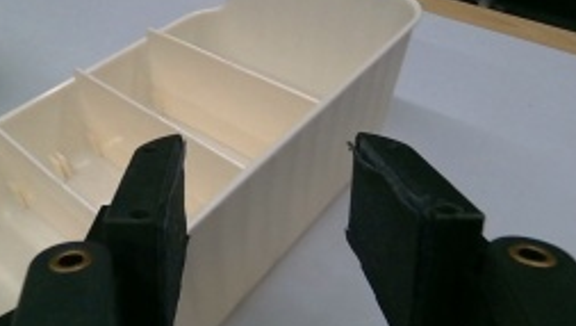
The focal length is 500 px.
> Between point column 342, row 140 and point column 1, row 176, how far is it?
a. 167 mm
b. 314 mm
a
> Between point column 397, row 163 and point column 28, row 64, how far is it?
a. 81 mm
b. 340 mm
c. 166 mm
b
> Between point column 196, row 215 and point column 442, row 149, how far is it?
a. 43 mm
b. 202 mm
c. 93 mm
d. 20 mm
b
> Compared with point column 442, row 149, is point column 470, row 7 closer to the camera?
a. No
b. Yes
a
